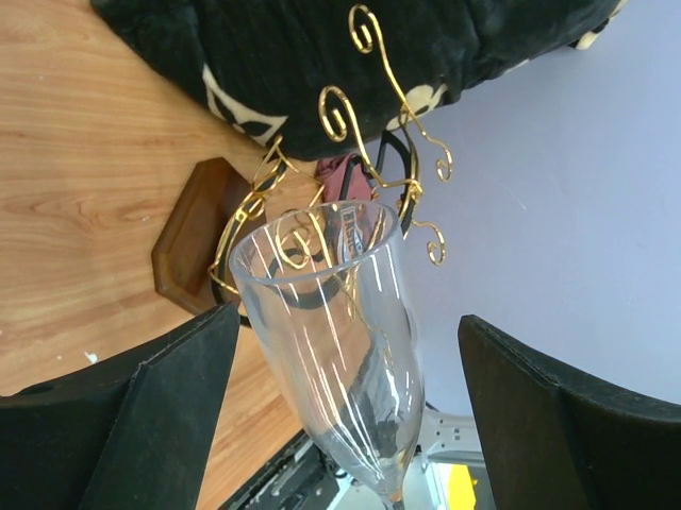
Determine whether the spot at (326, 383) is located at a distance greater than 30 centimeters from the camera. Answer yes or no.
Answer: No.
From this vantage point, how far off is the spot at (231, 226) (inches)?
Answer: ~21.3 inches.
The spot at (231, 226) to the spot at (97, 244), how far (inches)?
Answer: ~6.4 inches.
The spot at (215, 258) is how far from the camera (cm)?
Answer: ~51.8 centimeters.
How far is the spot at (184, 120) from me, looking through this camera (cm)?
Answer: ~54.2 centimeters.
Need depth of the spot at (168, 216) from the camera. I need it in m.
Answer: ~0.499 meters.
